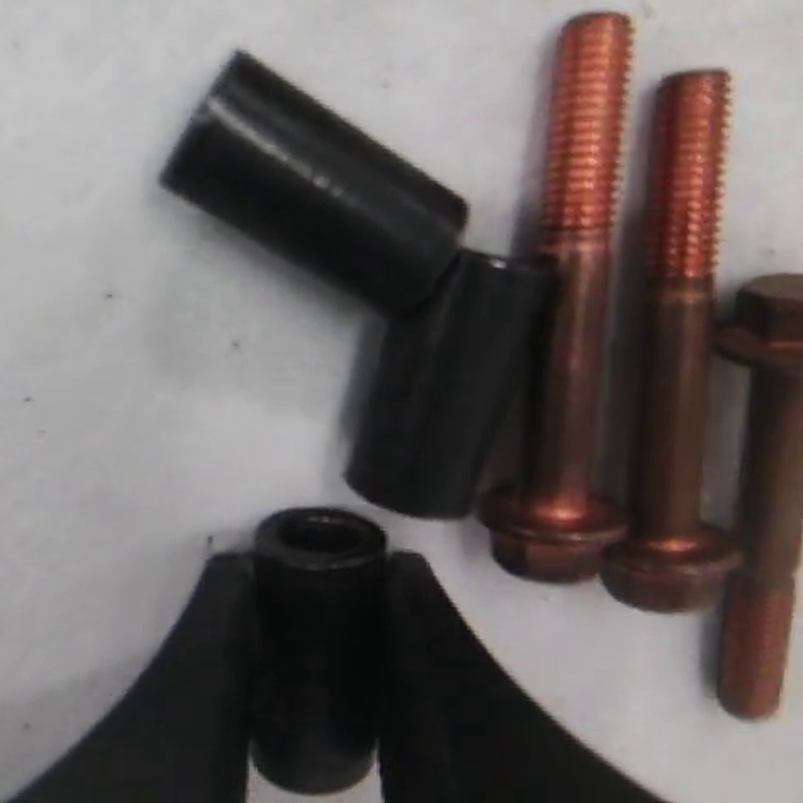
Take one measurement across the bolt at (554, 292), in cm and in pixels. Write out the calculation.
True size ~ 7.0 cm
Endpoints: (551, 581), (558, 39)
Apparent size = sqrt((558 - 551)**2 + (581 - 39)**2) = 542 px
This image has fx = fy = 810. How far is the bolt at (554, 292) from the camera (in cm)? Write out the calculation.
Depth = focal length * true size / apparent size = 810 * 7.0 / 542 = 10.5 cm
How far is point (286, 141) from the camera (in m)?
0.090
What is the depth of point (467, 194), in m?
0.109
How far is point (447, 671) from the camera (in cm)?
8.2
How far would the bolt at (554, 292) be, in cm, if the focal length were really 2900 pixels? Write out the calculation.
Depth = focal length * true size / apparent size = 2900 * 7.0 / 542 = 37.5 cm
